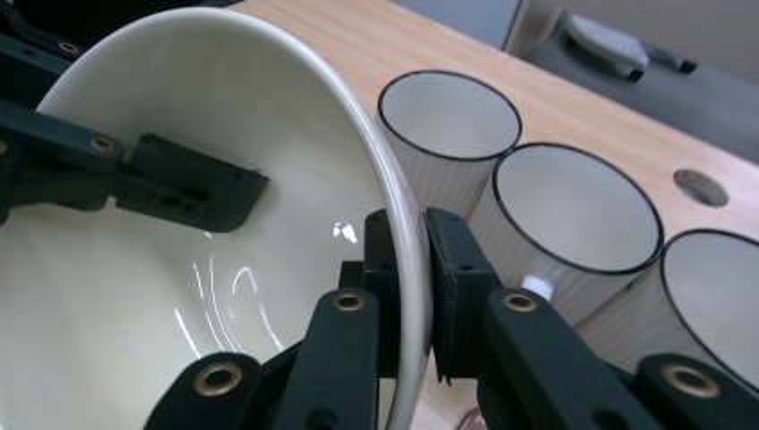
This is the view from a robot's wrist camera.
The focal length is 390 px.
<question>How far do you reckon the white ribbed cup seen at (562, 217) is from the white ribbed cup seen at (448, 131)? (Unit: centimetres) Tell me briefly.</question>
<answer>Close to 9.6 cm.</answer>
